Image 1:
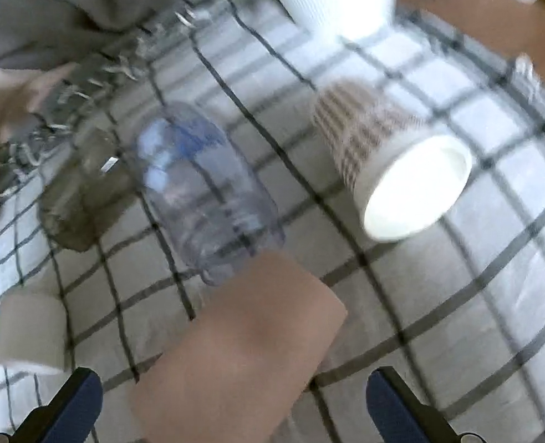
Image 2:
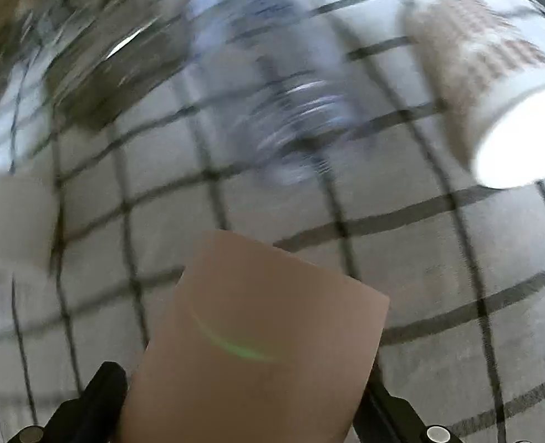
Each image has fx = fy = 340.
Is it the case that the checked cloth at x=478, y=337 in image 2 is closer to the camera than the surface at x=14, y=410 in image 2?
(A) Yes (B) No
A

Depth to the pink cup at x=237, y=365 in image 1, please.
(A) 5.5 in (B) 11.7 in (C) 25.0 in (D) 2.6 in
A

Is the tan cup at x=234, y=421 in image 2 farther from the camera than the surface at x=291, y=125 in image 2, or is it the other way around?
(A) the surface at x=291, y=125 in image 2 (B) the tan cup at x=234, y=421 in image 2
A

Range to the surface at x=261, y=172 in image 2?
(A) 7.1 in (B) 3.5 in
A

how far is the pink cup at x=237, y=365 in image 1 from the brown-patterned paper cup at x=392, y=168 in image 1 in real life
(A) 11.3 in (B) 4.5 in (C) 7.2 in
B

